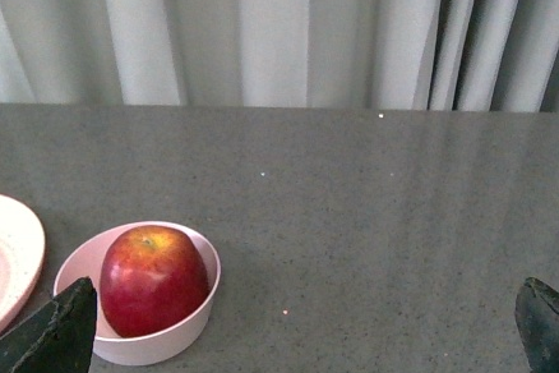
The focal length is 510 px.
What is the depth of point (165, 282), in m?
0.350
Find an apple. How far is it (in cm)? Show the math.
Location: (155, 284)
Edge pixels: (133, 227), (167, 327)
Apparent size = sqrt((167 - 133)^2 + (327 - 227)^2) = 106 px
Physical size ≈ 7.6 cm
Distance from the camera = focal length * physical size / apparent size = 510 * 7.6 / 106 = 36.6 cm
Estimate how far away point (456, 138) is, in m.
0.658
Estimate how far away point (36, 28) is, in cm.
69.0
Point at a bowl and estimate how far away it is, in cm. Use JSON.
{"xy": [146, 350], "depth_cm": 35.1}
